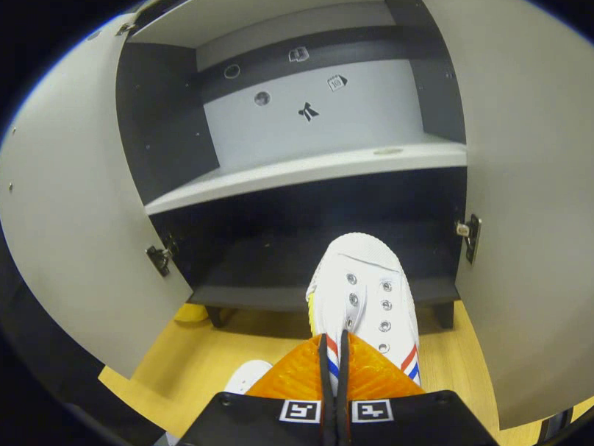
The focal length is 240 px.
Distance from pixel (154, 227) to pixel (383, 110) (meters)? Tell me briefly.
Going straight from pixel (383, 110) to pixel (154, 227) covers 0.495 meters.

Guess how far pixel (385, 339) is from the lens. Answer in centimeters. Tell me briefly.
Pixel (385, 339) sits 12.7 centimeters from the camera.

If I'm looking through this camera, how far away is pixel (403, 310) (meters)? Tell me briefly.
Pixel (403, 310) is at a depth of 0.138 meters.

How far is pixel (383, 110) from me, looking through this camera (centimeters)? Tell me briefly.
Along the camera's viewing axis, pixel (383, 110) is 40.4 centimeters out.

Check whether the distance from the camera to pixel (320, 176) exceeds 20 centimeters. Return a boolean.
true

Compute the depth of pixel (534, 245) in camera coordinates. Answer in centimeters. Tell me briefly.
The depth of pixel (534, 245) is 9.6 centimeters.

